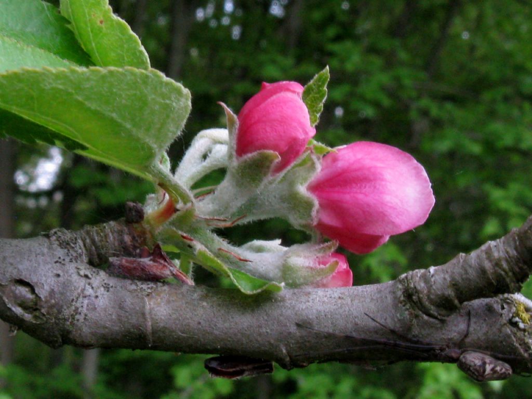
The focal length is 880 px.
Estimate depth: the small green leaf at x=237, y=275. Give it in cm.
12.2 cm
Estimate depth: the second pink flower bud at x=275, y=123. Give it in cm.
12.3 cm
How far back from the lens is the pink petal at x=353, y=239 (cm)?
13.2 cm
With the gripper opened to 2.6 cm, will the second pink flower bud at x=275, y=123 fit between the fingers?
yes
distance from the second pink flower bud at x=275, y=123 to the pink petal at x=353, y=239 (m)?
0.022 m
